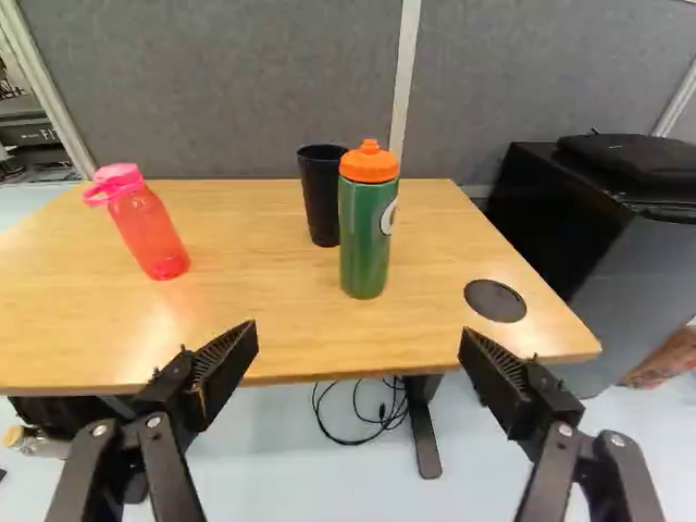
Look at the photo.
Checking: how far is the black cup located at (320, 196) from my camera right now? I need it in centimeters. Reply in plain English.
Close to 42.5 cm.
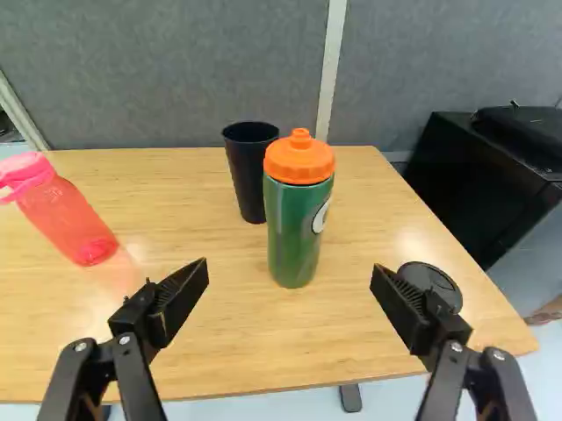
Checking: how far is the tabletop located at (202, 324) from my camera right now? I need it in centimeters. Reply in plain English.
Close to 26.6 cm.
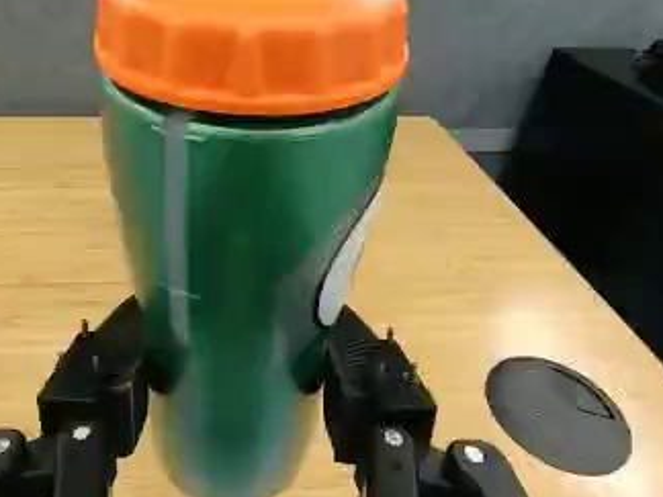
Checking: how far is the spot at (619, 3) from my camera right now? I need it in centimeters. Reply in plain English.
Close to 77.0 cm.
